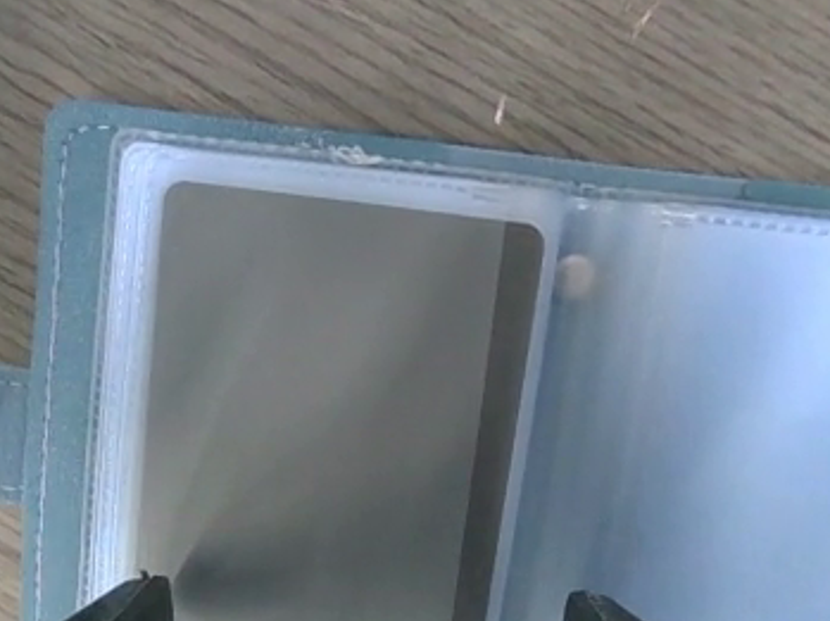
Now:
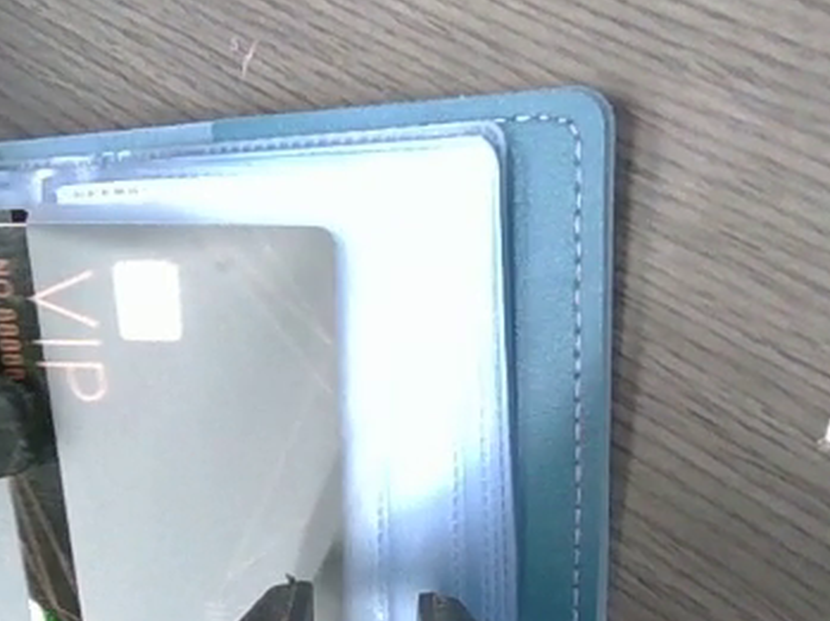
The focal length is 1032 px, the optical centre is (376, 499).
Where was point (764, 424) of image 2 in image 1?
out of view
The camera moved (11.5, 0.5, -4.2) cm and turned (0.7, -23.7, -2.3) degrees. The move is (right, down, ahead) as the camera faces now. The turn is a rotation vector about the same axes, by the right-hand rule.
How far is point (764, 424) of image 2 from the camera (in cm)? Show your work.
Same point in image 1: out of view, so can't triangulate
Estimated depth ≈ 12.8 cm
